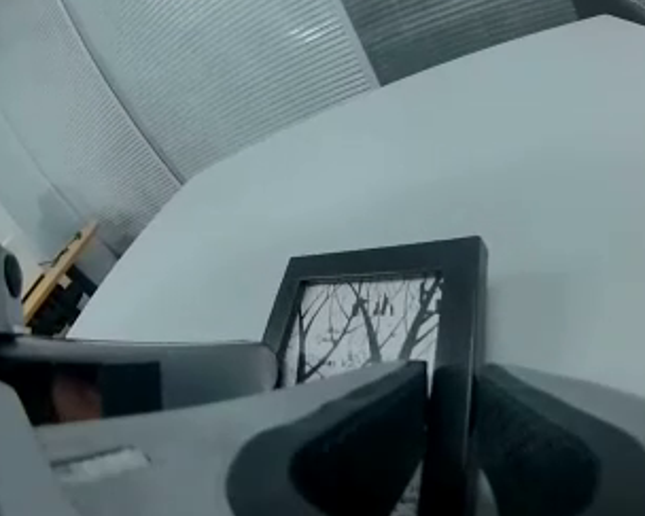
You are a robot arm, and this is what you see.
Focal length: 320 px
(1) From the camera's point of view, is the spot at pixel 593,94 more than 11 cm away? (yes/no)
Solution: Yes.
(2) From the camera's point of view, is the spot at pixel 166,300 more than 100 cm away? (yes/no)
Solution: No.
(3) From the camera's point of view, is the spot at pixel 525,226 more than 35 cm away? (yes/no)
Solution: No.
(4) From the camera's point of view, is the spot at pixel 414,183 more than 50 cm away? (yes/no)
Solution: No.
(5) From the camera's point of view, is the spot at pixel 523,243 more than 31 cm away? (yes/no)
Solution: No.
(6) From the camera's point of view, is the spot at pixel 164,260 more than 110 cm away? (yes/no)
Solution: No.
